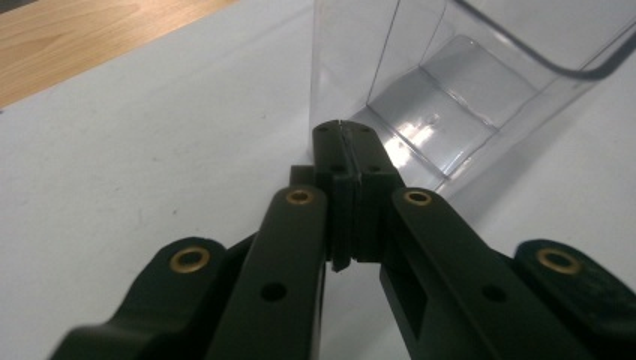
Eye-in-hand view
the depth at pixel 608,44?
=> 19.5 cm
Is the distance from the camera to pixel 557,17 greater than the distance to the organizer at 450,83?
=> Yep
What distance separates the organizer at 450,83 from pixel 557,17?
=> 9.7 cm
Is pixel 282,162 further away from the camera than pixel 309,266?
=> Yep
